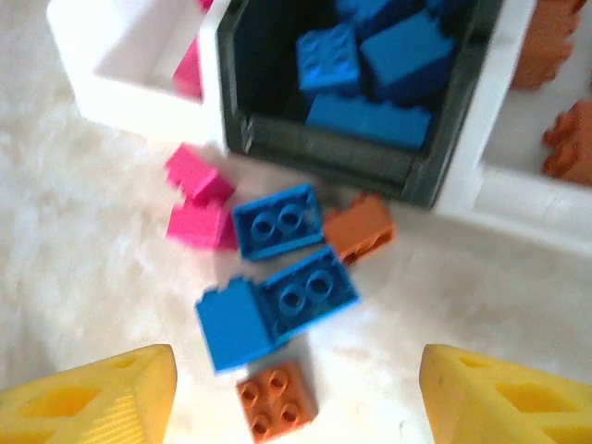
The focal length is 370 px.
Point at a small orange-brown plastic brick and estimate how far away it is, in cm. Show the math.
Position in the image: (358, 230)
Endpoints: (332, 245), (387, 210)
Apparent size = √((387 - 332)² + (245 - 210)²) = 65 px
Physical size ≈ 3.2 cm
Distance from the camera = focal length · physical size / apparent size = 370 · 3.2 / 65 = 18.2 cm
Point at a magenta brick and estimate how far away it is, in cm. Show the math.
Position in the image: (200, 227)
Endpoints: (169, 223), (232, 227)
Apparent size = √((232 - 169)² + (227 - 223)²) = 63 px
Physical size ≈ 3.6 cm
Distance from the camera = focal length · physical size / apparent size = 370 · 3.6 / 63 = 21.1 cm
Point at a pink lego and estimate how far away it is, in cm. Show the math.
Position in the image: (198, 179)
Endpoints: (171, 157), (223, 202)
Apparent size = √((223 - 171)² + (202 - 157)²) = 69 px
Physical size ≈ 4.1 cm
Distance from the camera = focal length · physical size / apparent size = 370 · 4.1 / 69 = 22.0 cm
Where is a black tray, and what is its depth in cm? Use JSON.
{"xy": [250, 32], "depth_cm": 18.2}
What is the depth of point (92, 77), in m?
0.238
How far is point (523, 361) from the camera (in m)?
0.177
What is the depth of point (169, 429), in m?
0.211
